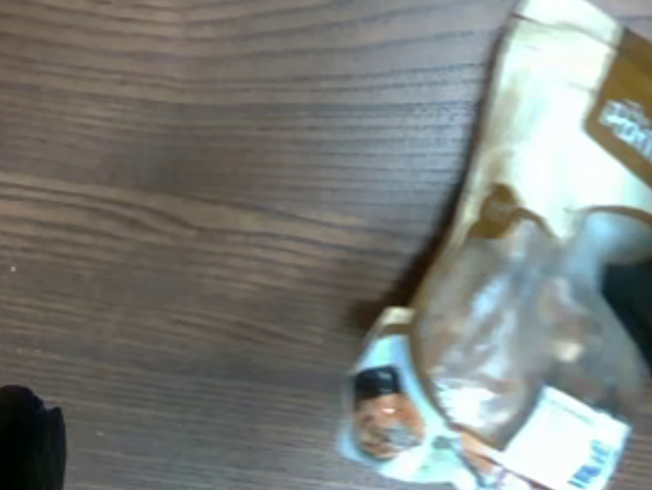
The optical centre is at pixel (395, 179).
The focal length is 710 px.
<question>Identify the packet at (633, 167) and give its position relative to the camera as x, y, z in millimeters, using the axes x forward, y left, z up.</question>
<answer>(331, -109, 6)</answer>
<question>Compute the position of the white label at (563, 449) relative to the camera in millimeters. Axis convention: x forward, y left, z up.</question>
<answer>(307, -71, -117)</answer>
